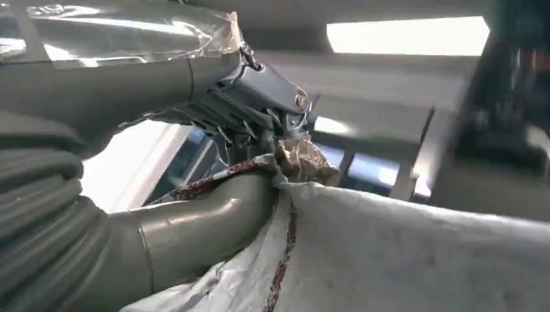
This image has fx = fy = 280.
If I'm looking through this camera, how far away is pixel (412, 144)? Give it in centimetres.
178.6

